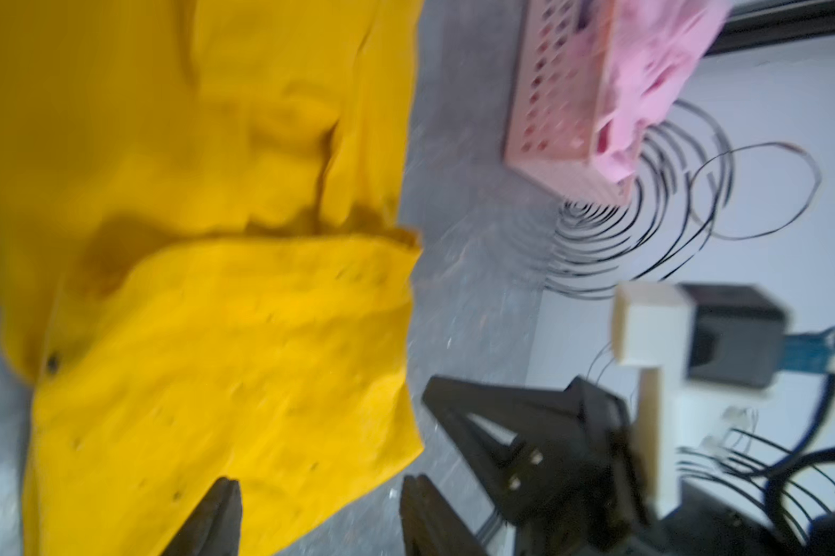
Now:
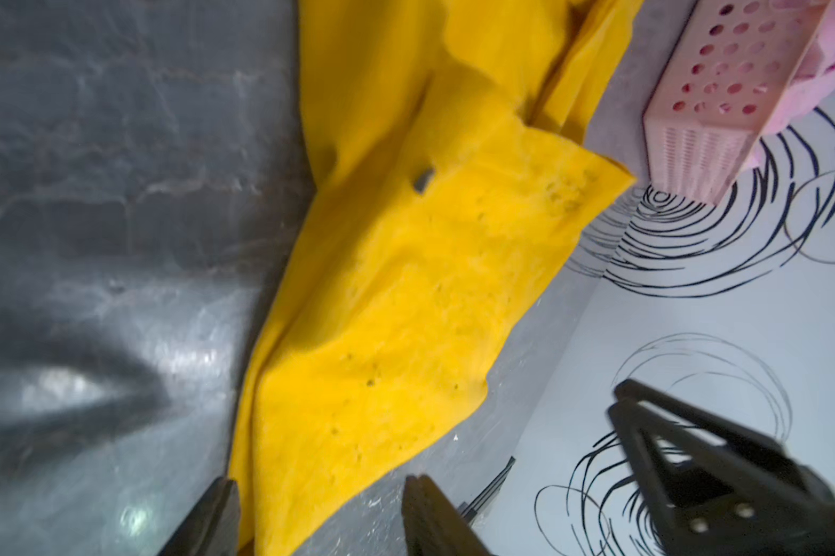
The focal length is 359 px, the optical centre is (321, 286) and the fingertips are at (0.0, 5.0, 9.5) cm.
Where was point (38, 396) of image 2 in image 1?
out of view
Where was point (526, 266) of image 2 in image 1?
[363, 334]
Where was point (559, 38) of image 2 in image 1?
[314, 162]
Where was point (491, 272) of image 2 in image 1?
[310, 354]
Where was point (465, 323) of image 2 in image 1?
[298, 404]
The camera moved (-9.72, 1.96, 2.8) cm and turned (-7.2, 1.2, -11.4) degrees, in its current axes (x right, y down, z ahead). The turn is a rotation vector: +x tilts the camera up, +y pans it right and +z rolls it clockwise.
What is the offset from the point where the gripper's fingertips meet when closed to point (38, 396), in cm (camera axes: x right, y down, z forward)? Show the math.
Match in image 1: out of view, so can't triangulate
Depth ~ 7.9 cm
Right of the camera = (x - centre x) * depth / focal length = (38 - 321) * 7.9 / 359 = -6.2 cm
Down from the camera = (y - centre y) * depth / focal length = (396 - 286) * 7.9 / 359 = 2.4 cm
Offset = (right, down, depth) - fingertips = (-6.2, 2.4, 7.9) - (0.0, 5.0, 9.5) = (-6.2, -2.6, -1.6) cm
Is that point where the fingertips would close? no
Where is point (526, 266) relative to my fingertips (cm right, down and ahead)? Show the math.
Match in image 1: (363, 334)
Lens distortion: small
Corrected for the turn = (363, 334) rotated by (7.2, -1.2, 11.4) degrees = (349, 295)
Disparity in x = 349 - 526 = -177 px
Pixels from centre = 349 - 321 = 28 px
Depth = (focal length * move right - pixels from centre * move ahead) / disparity = (359 * (-9.72) - 28 * 2.8) / (-177) = (-3489.48 - 78.4) / (-177) = -3567.88 / (-177) = 20.2 cm
Right of the camera = (x - centre x) * depth / focal length = (526 - 321) * 20.2 / 359 = 11.5 cm
Down from the camera = (y - centre y) * depth / focal length = (266 - 286) * 20.2 / 359 = -1.1 cm
Offset = (right, down, depth) - fingertips = (11.5, -1.1, 20.2) - (0.0, 5.0, 9.5) = (11.5, -6.1, 10.7) cm
Is that point where the fingertips would close? no
